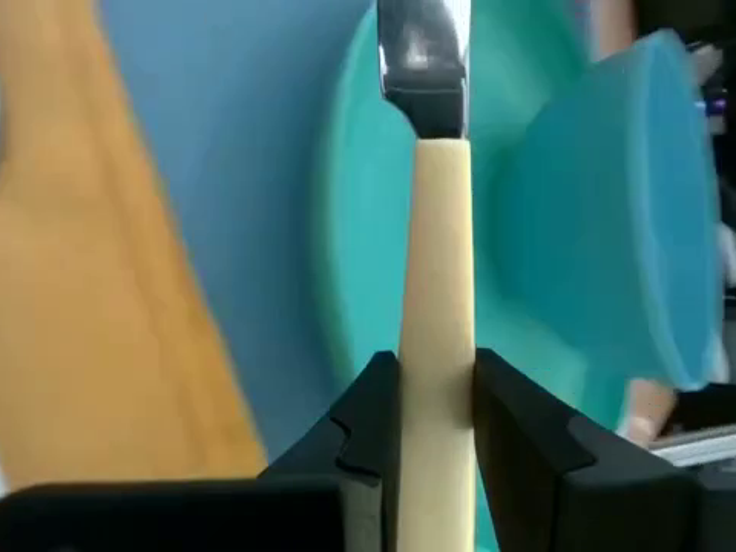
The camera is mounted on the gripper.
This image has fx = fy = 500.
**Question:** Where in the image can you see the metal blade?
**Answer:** (425, 62)

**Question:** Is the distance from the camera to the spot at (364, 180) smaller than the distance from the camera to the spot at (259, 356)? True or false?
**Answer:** False

